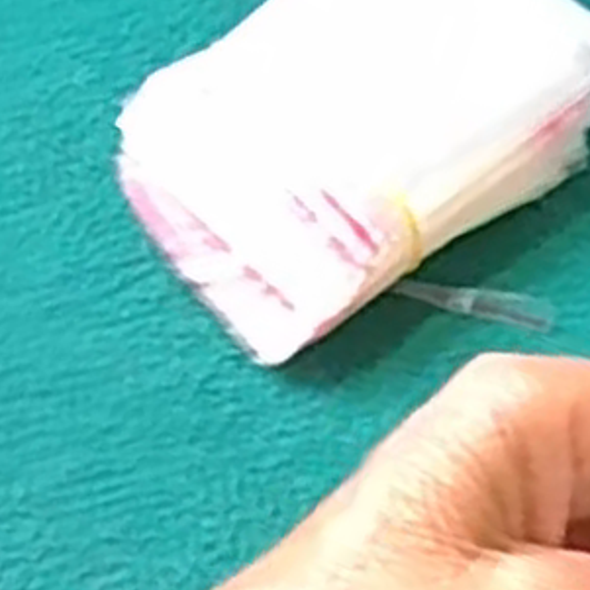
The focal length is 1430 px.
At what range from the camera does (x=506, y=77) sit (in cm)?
37.3

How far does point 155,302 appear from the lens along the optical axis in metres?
0.36

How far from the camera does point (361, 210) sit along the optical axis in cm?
34.9

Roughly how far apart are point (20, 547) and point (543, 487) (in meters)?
0.14

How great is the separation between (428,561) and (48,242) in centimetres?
18.6

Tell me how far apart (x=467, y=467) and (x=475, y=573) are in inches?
0.68

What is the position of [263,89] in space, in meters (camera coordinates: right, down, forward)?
(-0.008, -0.052, 0.365)

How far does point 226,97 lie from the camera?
364 millimetres

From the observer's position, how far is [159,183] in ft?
1.19

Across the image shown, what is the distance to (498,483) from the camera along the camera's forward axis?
0.23 meters

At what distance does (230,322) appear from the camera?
35.2cm

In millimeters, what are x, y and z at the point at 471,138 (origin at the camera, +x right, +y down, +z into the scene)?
(44, -39, 365)

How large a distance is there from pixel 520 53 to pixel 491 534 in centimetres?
18.4

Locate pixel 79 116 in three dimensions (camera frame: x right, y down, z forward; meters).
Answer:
(-0.060, -0.050, 0.400)

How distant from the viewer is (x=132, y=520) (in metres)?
0.33

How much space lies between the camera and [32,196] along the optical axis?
0.38 m
